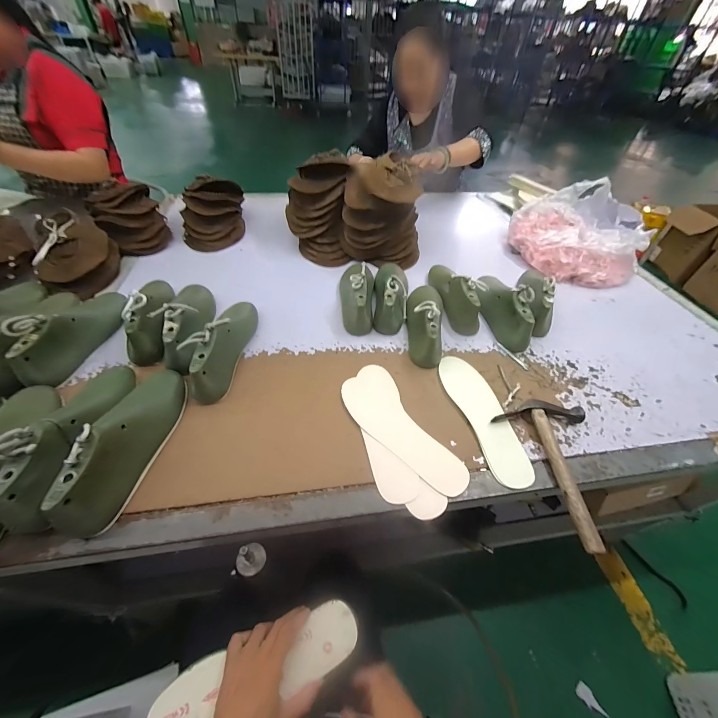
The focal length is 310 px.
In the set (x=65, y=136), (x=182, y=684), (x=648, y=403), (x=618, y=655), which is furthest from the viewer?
(x=65, y=136)

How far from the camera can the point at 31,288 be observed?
669mm

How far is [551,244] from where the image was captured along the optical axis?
2.884 feet

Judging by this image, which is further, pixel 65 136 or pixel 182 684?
pixel 65 136

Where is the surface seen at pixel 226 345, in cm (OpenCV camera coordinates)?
(-23.9, -2.4, 55.5)

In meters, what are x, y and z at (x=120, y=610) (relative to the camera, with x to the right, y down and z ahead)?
(-0.495, 0.522, 0.641)

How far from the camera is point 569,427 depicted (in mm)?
535

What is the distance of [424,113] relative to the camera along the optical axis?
117.3 cm

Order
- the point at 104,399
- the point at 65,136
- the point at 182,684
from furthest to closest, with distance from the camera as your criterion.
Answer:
the point at 65,136 → the point at 104,399 → the point at 182,684

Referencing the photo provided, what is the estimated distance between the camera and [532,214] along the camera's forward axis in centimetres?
97.4

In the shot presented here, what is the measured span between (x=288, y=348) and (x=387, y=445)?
0.287 meters

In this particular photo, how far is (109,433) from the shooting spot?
15.84 inches

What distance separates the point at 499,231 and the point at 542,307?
1.630ft

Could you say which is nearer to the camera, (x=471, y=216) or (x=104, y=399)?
(x=104, y=399)

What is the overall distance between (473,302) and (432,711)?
1.008 m

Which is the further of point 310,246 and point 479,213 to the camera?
point 479,213

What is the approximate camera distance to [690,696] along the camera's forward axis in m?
0.799

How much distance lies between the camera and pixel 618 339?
70.3cm

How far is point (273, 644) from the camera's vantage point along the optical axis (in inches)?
15.47

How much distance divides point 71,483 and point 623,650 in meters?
1.348

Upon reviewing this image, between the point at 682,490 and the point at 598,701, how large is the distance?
581mm

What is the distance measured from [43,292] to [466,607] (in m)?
1.367

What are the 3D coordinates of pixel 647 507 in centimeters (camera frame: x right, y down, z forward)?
(76.2, 39.4, 81.5)
